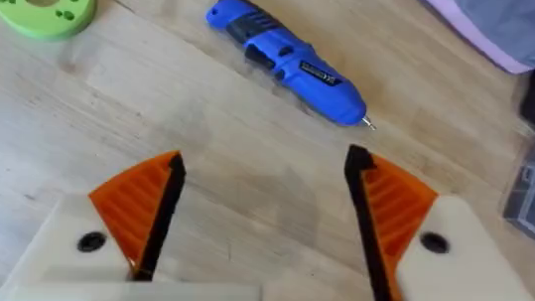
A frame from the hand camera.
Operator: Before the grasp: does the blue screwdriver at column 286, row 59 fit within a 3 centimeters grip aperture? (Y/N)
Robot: N
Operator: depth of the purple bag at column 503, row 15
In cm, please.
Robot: The camera is 46.0 centimeters from the purple bag at column 503, row 15.
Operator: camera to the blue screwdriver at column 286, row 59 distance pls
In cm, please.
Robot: Somewhere near 39.4 centimeters.
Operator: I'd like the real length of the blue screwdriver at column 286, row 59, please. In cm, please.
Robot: Around 23.4 centimeters, longest side.
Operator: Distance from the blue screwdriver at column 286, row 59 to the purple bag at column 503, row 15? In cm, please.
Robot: ~29.8 centimeters
